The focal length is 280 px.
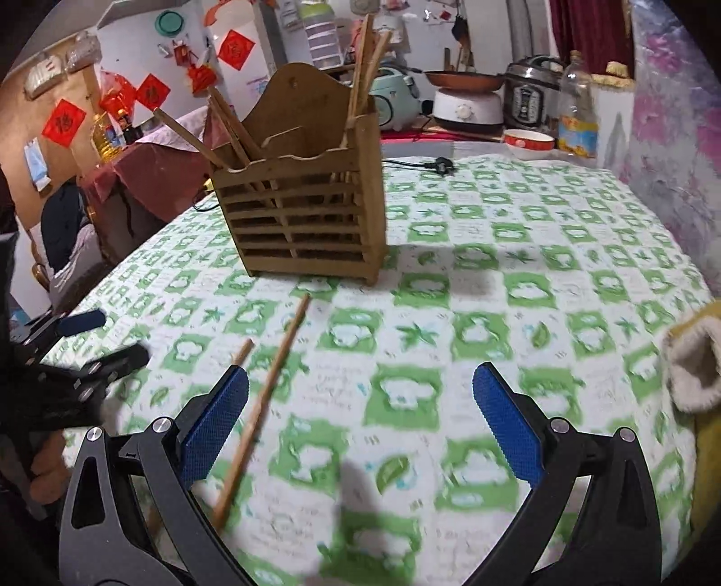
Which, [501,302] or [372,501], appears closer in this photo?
[372,501]

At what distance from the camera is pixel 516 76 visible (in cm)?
53.2

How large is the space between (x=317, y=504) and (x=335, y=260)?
18.4cm

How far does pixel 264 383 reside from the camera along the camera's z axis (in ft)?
0.575

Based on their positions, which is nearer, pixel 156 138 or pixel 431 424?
pixel 431 424

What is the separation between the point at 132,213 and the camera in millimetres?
1566

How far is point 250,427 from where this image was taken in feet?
0.489

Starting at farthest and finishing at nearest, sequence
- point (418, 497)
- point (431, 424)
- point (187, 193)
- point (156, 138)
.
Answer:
point (187, 193) > point (156, 138) > point (431, 424) > point (418, 497)

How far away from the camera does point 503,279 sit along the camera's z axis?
21.5 cm

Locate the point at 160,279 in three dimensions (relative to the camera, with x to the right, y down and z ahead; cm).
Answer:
(-27.7, -1.3, 31.0)

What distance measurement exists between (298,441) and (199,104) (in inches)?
128.02

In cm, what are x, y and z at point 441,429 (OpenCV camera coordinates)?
(4.5, 7.8, 13.5)

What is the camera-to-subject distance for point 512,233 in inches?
10.44

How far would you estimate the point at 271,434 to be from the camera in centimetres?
14.6

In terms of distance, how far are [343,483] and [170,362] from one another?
0.182 meters

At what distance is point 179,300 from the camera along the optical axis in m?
0.265

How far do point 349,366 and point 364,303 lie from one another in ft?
0.197
